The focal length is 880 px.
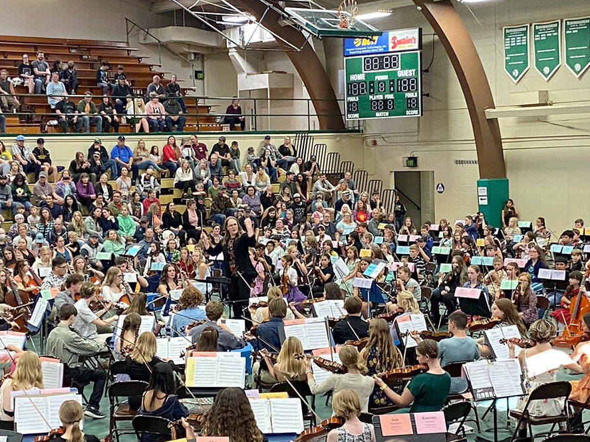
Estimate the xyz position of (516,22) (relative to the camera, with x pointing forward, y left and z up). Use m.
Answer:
(22.98, -5.73, 5.15)

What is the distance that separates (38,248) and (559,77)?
44.9ft

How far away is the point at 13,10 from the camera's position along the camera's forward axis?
25977 millimetres

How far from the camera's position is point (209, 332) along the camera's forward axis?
26.3 ft

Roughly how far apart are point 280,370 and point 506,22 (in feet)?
56.4

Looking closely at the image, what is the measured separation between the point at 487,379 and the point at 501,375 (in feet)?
0.46

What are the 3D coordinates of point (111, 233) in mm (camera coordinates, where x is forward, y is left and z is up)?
(15866, 3323, -229)

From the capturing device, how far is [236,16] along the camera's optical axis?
2145 centimetres

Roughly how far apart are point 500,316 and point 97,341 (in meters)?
4.63

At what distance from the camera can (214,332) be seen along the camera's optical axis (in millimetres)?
8050

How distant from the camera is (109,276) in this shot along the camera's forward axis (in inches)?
461

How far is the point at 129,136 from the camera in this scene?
2158 cm

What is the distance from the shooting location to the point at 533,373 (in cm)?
806

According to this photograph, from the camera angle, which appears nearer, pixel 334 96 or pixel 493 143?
pixel 493 143

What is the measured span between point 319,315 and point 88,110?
515 inches

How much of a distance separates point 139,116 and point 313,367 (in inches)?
594

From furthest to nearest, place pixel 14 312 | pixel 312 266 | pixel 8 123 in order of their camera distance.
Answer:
pixel 8 123, pixel 312 266, pixel 14 312

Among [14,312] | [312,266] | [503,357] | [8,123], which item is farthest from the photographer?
[8,123]

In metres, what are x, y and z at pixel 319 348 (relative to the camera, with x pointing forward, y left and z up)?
(8.87, -0.25, -1.29)

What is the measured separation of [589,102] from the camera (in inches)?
840

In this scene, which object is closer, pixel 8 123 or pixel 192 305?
pixel 192 305

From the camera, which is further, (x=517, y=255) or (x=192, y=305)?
(x=517, y=255)

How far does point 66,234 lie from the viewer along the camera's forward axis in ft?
53.3
